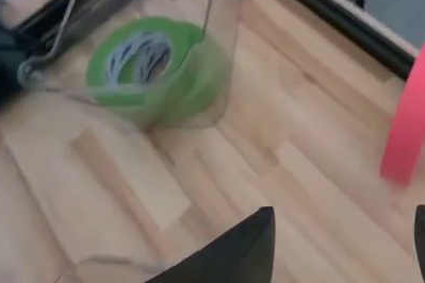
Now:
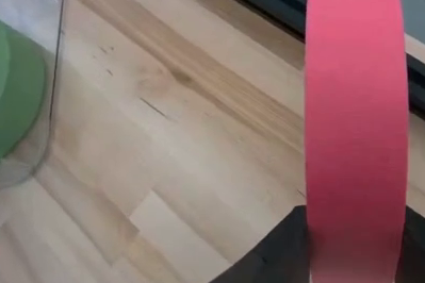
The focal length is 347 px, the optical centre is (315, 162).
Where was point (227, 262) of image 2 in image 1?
[332, 182]
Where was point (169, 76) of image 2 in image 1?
[302, 76]
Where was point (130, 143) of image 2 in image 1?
[276, 112]
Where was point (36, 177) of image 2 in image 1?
[216, 125]
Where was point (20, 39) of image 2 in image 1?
[215, 45]
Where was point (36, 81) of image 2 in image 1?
[221, 70]
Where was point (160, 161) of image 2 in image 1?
[294, 124]
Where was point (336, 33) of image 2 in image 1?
out of view
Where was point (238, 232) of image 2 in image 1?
[339, 167]
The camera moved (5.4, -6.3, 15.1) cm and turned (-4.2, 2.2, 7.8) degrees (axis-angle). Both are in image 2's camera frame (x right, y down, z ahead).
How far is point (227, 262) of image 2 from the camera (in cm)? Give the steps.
Same point in image 1: (332, 182)
Lens distortion: small
With the camera's turn undone = (332, 182) rotated by (4.2, -2.2, -7.8) degrees = (320, 155)
Shift in y = 155 - 262 = -107 px
Pixels from centre = 155 - 162 = -7 px
Depth = (focal length * move down - pixels from centre * move ahead) / shift = (347 * (-6.3) - (-7) * 15.1) / (-107) = (-2186.1 - (-105.7)) / (-107) = -2080.4 / (-107) = 19.4 cm
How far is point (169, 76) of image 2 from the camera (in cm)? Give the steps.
Same point in image 1: (302, 76)
Lens distortion: small
With the camera's turn undone = (302, 76) rotated by (4.2, -2.2, -7.8) degrees = (275, 52)
Shift in x = 275 - 169 = 106 px
Pixels from centre = 275 - 315 = -40 px
Depth = (focal length * move right - pixels from centre * move ahead) / shift = (347 * 5.4 - (-40) * 15.1) / 106 = (1873.8 - (-604)) / 106 = 2477.8 / 106 = 23.4 cm
